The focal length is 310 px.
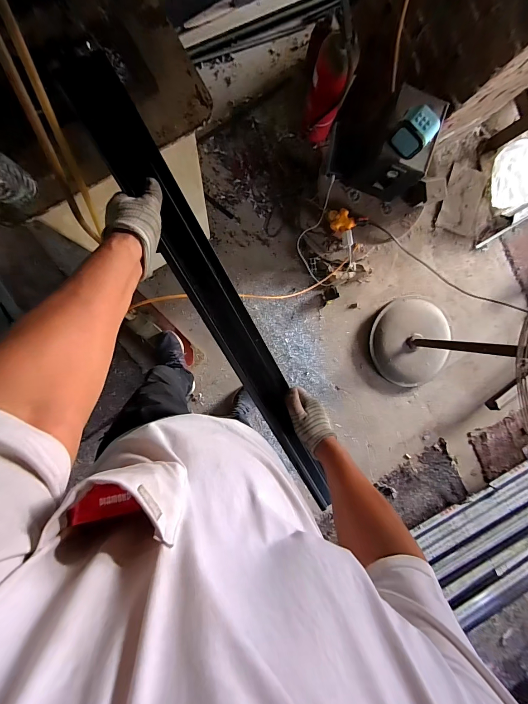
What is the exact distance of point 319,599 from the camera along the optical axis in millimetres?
214

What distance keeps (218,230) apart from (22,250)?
0.761m

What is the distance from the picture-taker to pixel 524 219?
149.3 centimetres

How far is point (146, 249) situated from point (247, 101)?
4.382 feet

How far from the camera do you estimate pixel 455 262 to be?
5.040 feet

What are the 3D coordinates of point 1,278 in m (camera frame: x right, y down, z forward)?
(-1.043, -0.292, 1.246)

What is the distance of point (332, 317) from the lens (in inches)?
56.95

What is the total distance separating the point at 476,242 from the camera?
4.988 ft

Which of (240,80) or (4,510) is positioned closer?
(4,510)

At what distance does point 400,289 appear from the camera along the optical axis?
1.468 meters

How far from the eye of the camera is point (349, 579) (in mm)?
243

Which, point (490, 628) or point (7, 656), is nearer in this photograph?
point (7, 656)

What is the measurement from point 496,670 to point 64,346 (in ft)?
9.253

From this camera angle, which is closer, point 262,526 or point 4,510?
point 4,510

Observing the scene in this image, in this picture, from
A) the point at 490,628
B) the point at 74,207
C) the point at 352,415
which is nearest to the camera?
the point at 74,207

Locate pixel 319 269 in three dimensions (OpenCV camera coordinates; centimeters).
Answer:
(24.8, -36.6, 139.1)

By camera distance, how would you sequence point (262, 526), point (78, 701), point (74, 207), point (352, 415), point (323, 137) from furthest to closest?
point (352, 415)
point (323, 137)
point (74, 207)
point (262, 526)
point (78, 701)

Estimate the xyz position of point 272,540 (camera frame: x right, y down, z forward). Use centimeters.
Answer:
(0.8, 17.1, 28.5)

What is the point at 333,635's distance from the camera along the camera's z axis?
0.191 metres

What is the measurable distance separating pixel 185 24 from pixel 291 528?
1.809 metres

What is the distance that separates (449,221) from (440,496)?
1364 millimetres

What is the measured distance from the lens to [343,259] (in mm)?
1392

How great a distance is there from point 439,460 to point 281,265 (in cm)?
126.0
